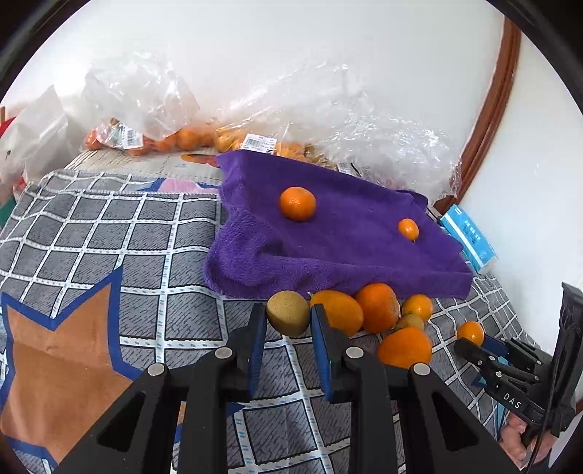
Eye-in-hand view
Which border of the image, left or right, is farther from the blue tissue pack?
Left
If the smaller orange fruit at (x=296, y=201) were picked up and set down right beside the blue tissue pack, would it have moved mostly away from the camera or toward the camera?
Away from the camera
In a horizontally flipped copy of this image, which side of the smaller orange fruit at (x=296, y=201) would the blue tissue pack be on, left or right?
Left
To focus on the smaller orange fruit at (x=296, y=201) instead of the blue tissue pack, should a photographer set the lens nearer or farther?
Nearer
